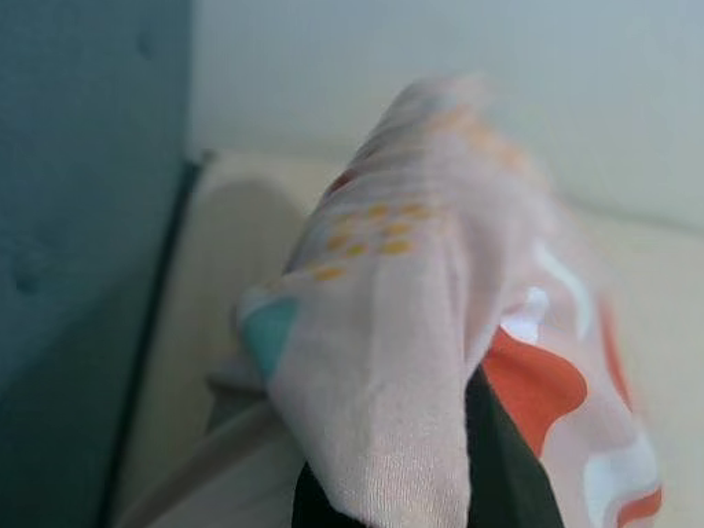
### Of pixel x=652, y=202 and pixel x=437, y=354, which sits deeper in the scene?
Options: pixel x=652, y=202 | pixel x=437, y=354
pixel x=652, y=202

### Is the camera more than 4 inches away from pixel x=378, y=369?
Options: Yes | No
No

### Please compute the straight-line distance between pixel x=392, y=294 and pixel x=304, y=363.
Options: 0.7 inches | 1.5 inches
0.7 inches

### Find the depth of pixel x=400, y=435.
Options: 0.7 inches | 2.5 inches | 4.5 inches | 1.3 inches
2.5 inches

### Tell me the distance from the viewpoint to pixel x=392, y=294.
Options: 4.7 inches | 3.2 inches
3.2 inches

